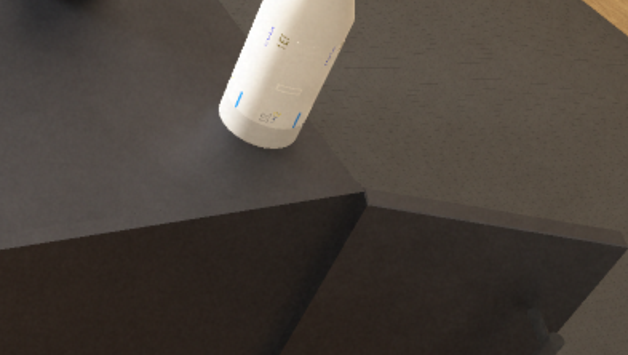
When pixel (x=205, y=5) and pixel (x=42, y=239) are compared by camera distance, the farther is pixel (x=205, y=5).
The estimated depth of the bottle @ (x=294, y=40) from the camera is 21.6 inches.
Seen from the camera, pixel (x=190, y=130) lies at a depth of 22.8 inches.
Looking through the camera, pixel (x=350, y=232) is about 23.9 inches away.
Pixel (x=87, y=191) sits 20.2 inches from the camera.
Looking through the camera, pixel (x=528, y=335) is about 27.9 inches away.
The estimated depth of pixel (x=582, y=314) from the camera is 89.1 inches.
